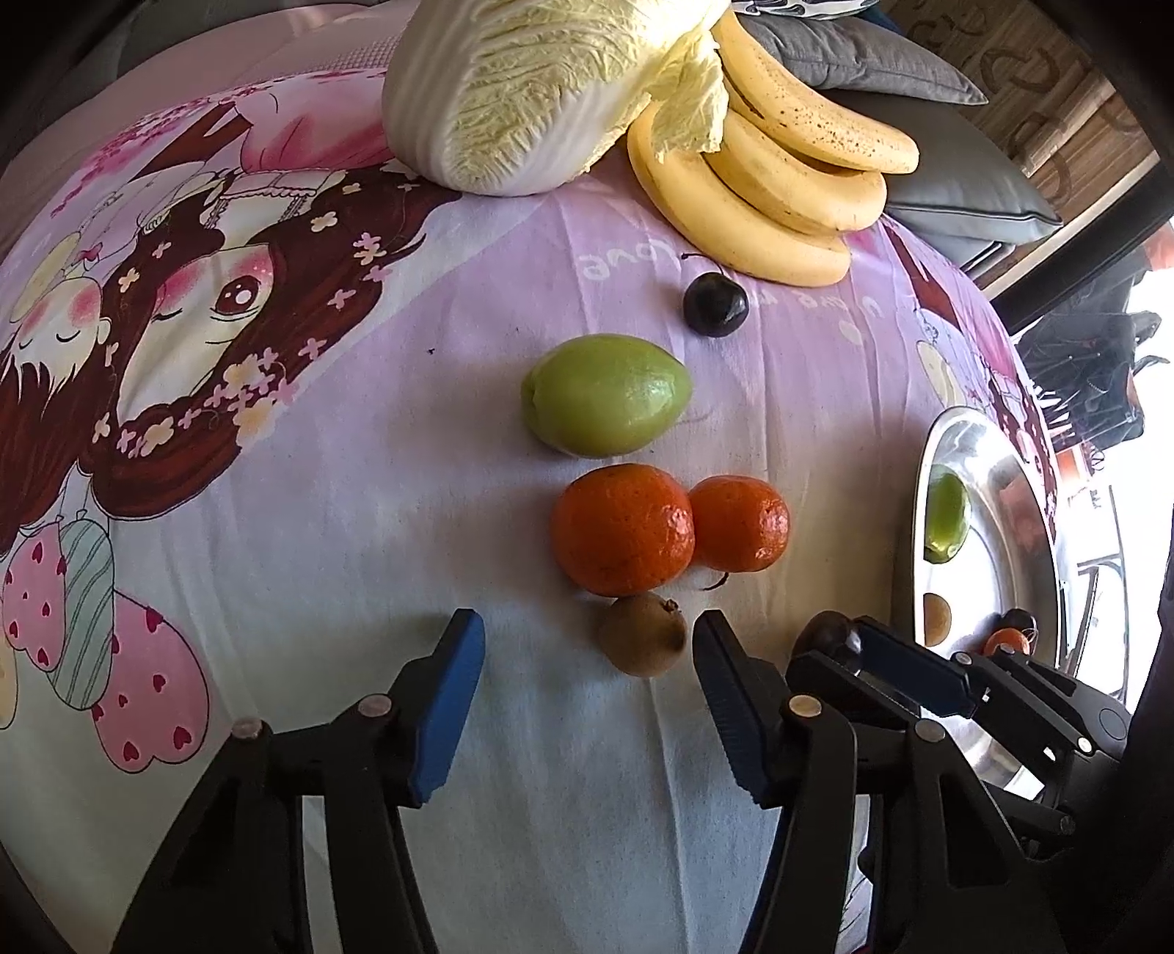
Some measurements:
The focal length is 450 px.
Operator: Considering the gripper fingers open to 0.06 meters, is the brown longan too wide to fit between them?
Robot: Nope.
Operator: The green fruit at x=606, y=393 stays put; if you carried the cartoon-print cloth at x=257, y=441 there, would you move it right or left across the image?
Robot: Right.
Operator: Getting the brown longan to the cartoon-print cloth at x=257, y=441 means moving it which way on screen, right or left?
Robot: Left.
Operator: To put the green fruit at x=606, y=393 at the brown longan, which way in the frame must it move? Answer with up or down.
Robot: Down.
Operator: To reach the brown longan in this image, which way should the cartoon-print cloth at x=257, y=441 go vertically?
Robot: Down.
